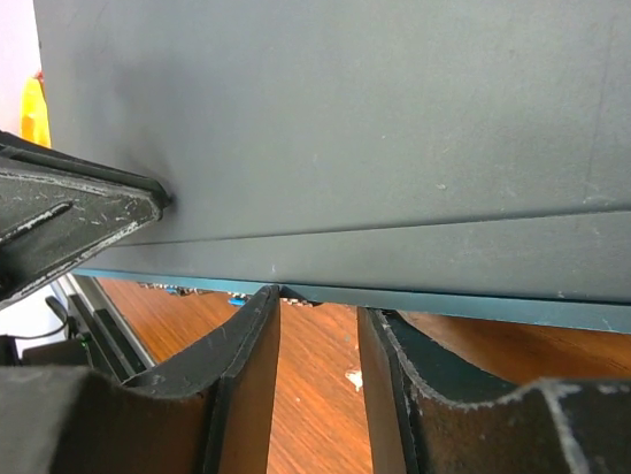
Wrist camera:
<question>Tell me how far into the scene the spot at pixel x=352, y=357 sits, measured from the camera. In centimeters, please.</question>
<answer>18.9 cm.</answer>
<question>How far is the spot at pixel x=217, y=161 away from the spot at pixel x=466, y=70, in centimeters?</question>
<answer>The distance is about 10.6 cm.</answer>
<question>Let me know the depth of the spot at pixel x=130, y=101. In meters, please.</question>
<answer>Approximately 0.233 m.</answer>
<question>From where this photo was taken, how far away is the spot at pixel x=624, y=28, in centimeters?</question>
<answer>7.0 cm, roughly.</answer>
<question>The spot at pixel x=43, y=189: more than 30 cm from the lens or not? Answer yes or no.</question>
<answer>No.</answer>
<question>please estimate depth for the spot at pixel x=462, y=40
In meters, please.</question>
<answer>It's 0.091 m away.</answer>
